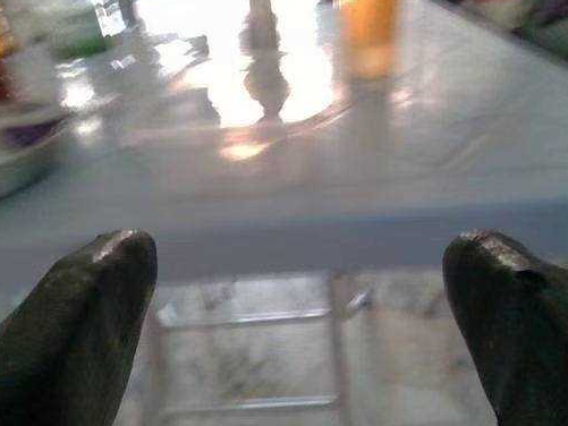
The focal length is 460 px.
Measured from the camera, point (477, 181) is 271 millimeters away.
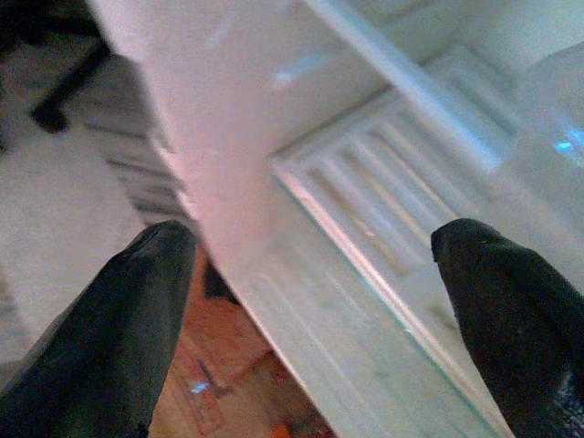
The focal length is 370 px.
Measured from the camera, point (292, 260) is 472 millimeters away.
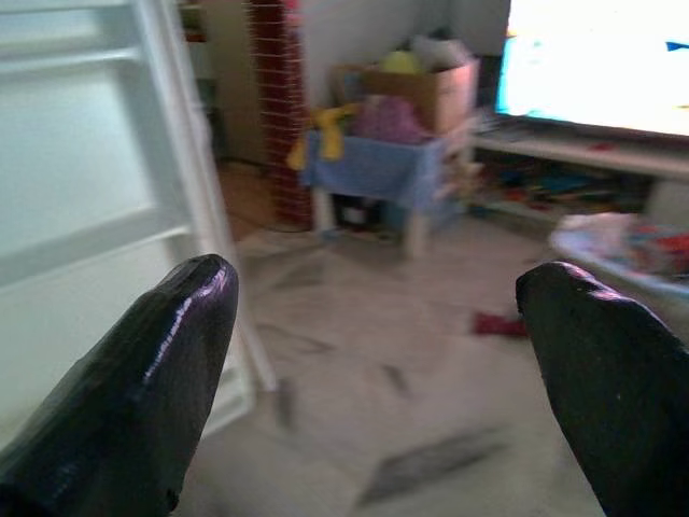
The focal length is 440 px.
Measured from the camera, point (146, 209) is 547 millimeters away.
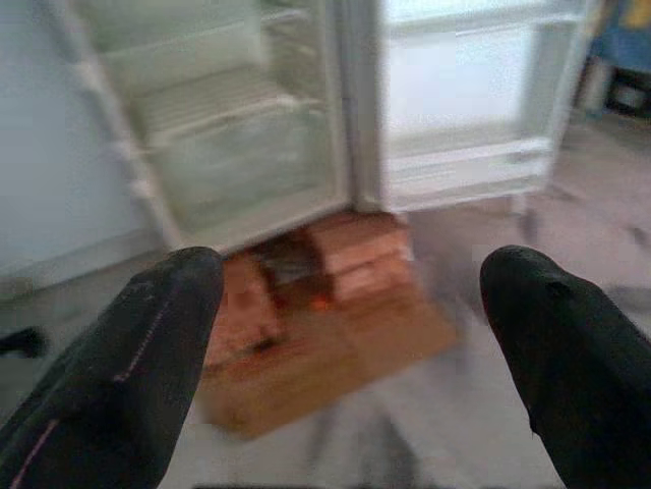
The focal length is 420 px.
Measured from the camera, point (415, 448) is 813 millimeters away.
